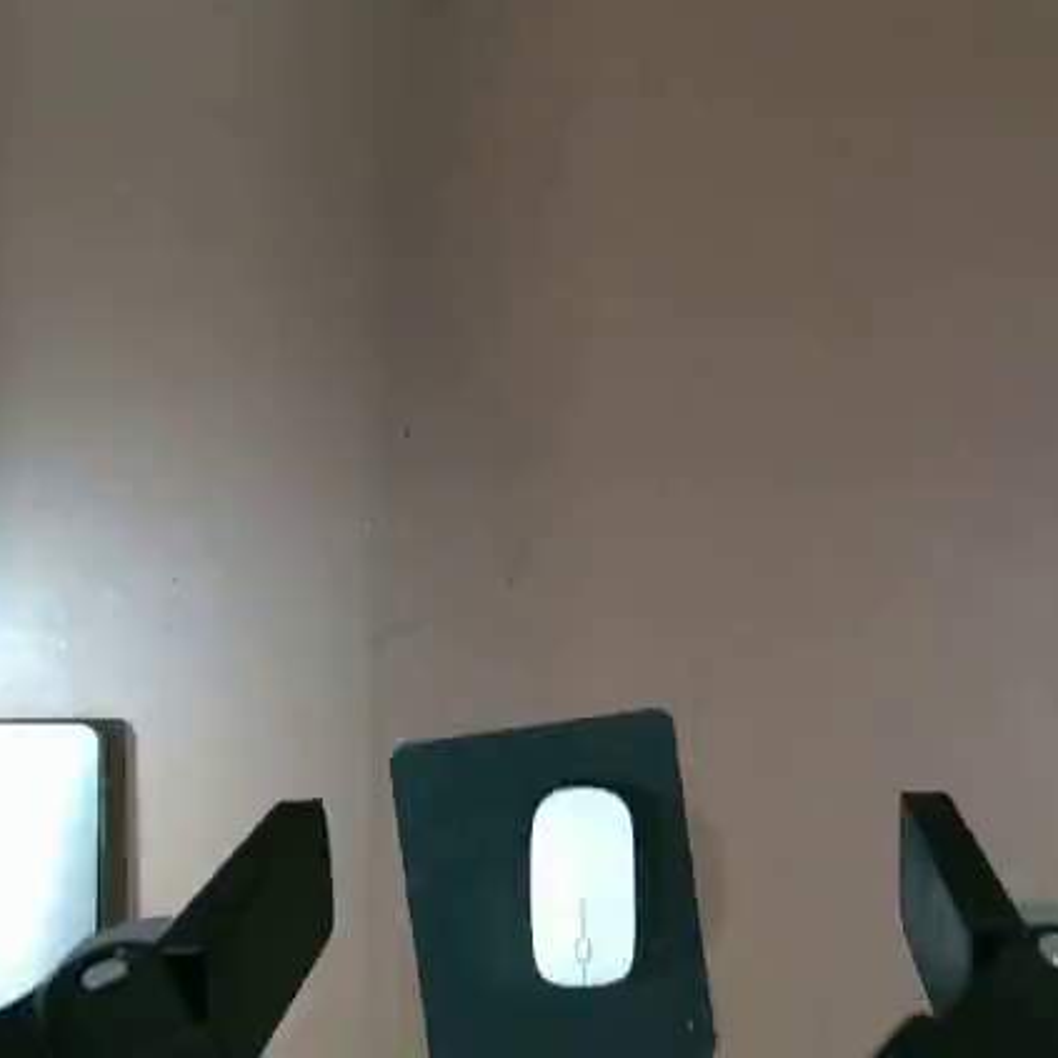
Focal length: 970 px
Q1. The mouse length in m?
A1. 0.106

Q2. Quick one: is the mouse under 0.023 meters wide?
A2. nope

